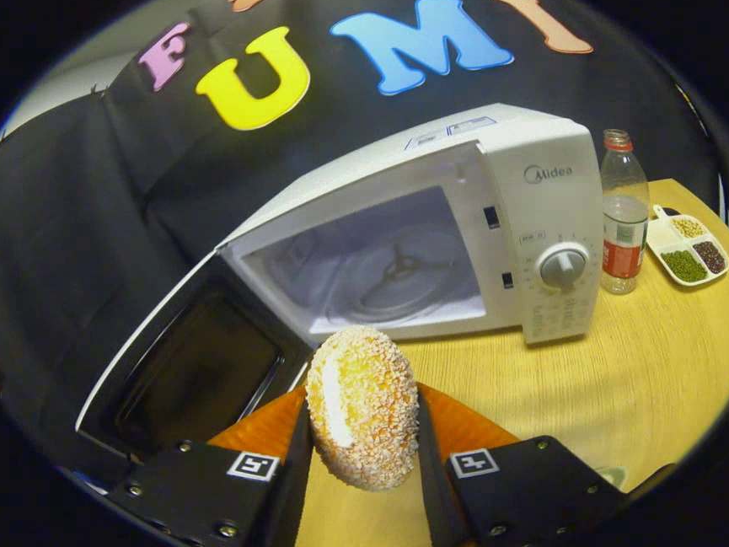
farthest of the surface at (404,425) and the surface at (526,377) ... the surface at (526,377)
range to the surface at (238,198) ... 708 millimetres
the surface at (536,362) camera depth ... 244 millimetres
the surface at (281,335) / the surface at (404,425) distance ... 302 millimetres
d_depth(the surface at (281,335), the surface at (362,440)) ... 274 millimetres
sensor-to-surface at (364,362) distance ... 122 millimetres
